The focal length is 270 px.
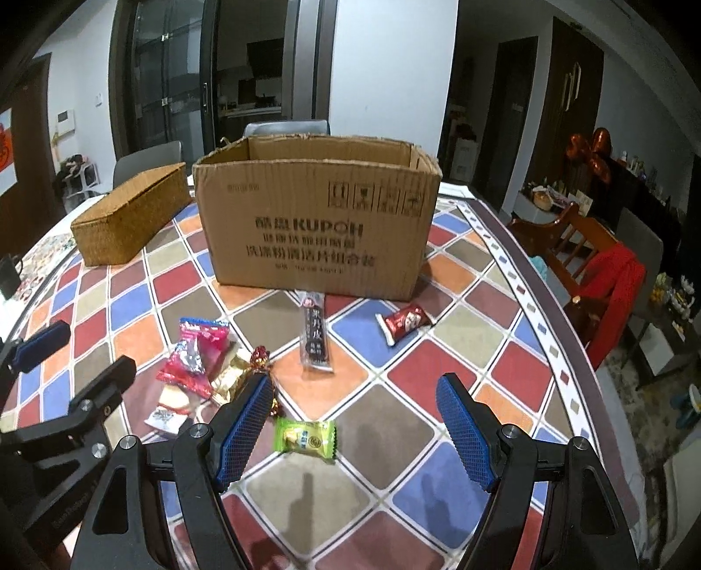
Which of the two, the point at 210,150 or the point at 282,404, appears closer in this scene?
the point at 282,404

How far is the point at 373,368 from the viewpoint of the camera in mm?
238

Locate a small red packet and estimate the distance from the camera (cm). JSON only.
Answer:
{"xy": [405, 322], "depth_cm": 25.9}

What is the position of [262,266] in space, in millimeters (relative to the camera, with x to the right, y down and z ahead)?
(-98, -38, 277)

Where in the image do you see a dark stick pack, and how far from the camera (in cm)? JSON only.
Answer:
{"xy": [316, 335], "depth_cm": 24.1}

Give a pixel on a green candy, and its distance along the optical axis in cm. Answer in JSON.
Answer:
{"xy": [306, 439], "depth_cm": 17.4}

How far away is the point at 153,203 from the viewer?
37.0cm

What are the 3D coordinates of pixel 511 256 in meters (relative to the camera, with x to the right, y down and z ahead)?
(0.269, -0.078, 0.405)

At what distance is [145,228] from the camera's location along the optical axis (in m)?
0.361

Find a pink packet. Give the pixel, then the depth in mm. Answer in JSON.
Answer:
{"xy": [195, 355], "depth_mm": 203}

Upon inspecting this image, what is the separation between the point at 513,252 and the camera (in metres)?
0.416

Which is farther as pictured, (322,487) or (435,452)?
(435,452)

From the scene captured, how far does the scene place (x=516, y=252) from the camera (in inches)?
16.42

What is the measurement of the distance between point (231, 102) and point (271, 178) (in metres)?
4.013

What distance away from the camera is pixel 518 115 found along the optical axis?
1.886m

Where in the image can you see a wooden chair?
(587, 259)

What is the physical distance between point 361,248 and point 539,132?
2.534 meters

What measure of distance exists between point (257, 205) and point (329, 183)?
0.071m

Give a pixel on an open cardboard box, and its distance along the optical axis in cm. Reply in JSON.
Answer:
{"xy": [317, 219], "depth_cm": 23.4}

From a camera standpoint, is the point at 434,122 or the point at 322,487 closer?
the point at 322,487

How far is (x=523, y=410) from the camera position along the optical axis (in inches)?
8.17

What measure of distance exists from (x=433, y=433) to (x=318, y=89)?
1468 mm

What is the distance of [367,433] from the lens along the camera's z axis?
0.636 feet
